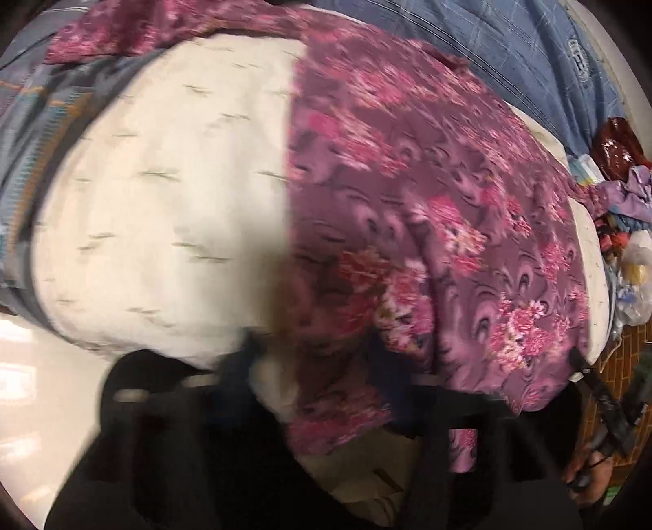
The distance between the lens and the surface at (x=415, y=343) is 0.122 metres.
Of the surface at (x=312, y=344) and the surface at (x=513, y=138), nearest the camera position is the surface at (x=312, y=344).
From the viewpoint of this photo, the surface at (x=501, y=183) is 0.170 metres away.
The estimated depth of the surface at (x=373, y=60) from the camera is 0.175 metres.
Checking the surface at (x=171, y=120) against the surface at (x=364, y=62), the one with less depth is the surface at (x=171, y=120).
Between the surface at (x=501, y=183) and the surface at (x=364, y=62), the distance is 0.165 metres.
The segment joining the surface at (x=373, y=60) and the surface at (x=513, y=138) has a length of 0.223 metres.
